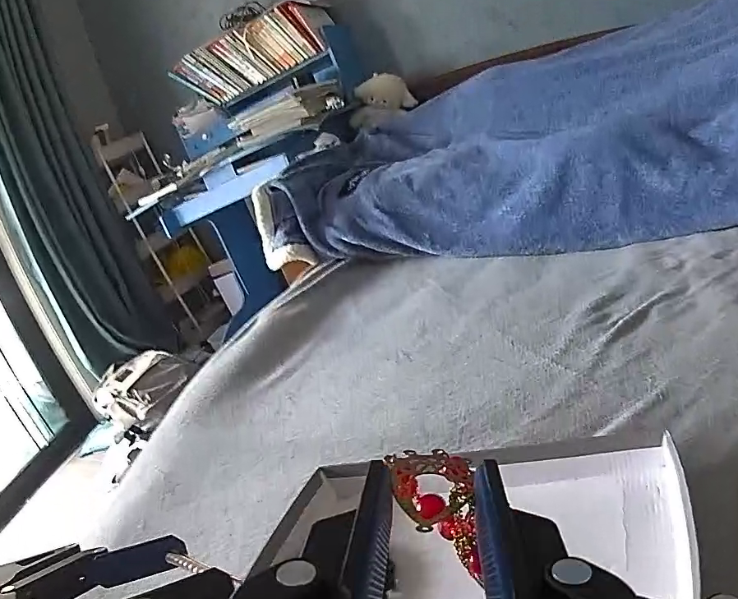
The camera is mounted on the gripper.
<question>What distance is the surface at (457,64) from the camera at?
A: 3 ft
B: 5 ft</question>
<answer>B</answer>
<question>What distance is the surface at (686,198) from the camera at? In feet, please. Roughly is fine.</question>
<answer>2 ft</answer>
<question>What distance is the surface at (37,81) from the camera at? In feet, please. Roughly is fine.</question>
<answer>5 ft</answer>
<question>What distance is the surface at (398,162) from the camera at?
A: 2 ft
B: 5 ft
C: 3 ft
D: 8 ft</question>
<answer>C</answer>
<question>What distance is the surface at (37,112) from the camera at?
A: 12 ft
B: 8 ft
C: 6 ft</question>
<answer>C</answer>
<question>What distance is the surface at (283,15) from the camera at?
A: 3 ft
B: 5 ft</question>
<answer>B</answer>
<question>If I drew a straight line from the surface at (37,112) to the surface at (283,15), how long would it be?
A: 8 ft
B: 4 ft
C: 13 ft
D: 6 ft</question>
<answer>B</answer>
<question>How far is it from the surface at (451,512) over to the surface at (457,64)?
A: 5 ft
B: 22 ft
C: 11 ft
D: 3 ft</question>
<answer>A</answer>
